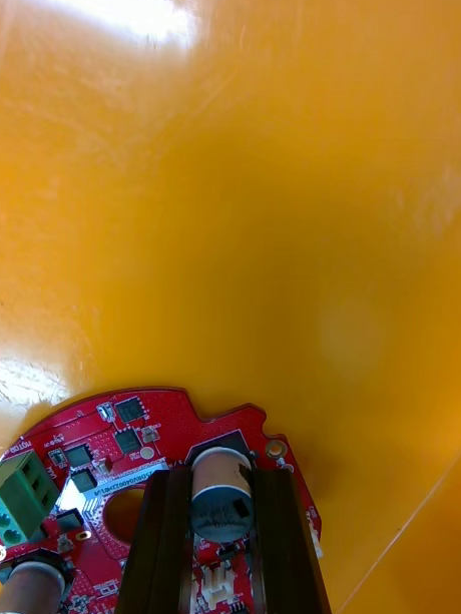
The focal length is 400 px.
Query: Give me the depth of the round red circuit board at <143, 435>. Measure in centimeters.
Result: 10.2 centimeters
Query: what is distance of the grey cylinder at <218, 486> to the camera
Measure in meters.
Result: 0.092 meters
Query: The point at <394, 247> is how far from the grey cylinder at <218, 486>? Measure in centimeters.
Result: 7.0 centimeters
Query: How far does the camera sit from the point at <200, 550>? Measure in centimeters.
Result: 11.4 centimeters
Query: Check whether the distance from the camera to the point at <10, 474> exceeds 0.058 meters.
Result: yes
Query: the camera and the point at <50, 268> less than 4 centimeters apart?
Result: no
